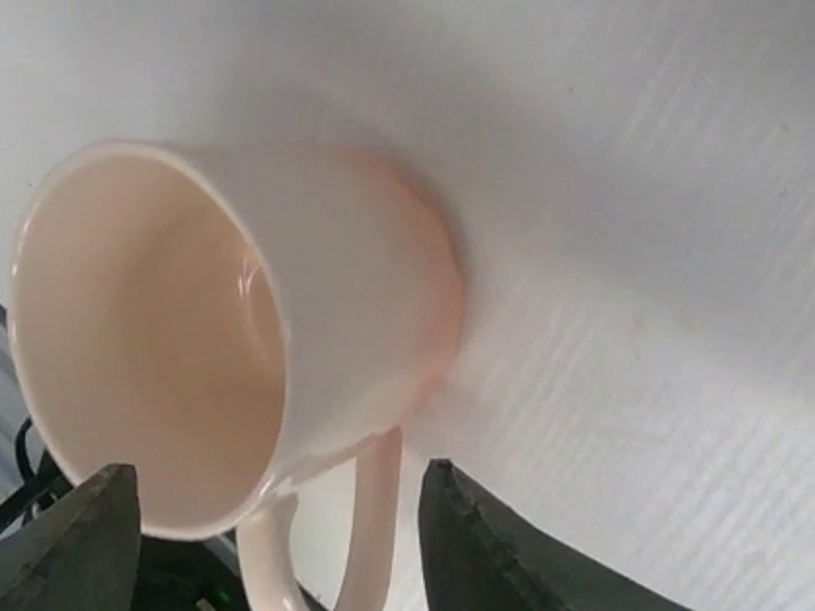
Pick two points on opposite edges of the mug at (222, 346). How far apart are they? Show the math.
True size ≈ 9.2 cm
Edge pixels: (168, 537), (281, 145)
Size in pixels = √((281 - 168)² + (537 - 145)²) = 408 px
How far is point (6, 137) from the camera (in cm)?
32.9
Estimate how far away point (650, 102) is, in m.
0.19
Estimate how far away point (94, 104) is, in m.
0.30
